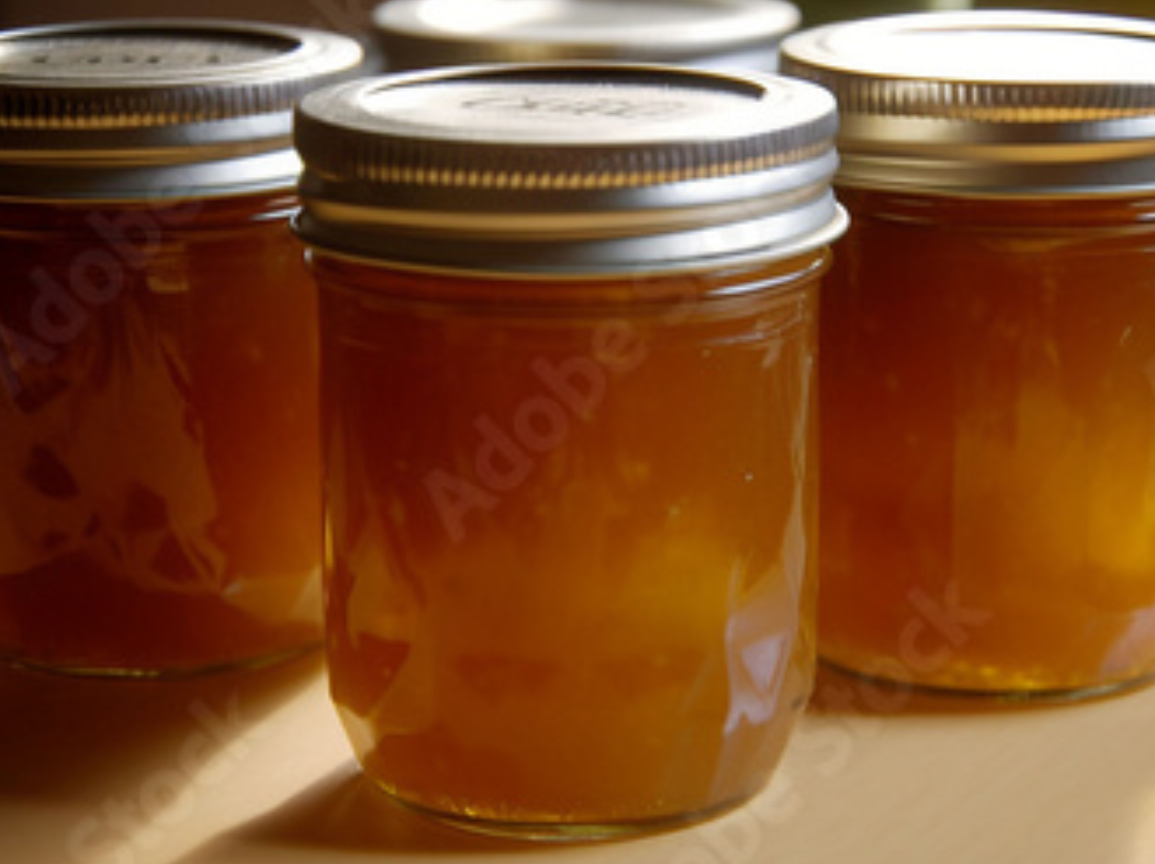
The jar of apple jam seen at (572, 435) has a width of 0.064 meters.
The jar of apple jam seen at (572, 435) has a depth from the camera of 0.417 meters.
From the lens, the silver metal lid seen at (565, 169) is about 0.411 meters away.
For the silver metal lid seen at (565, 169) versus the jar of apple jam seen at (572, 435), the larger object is the jar of apple jam.
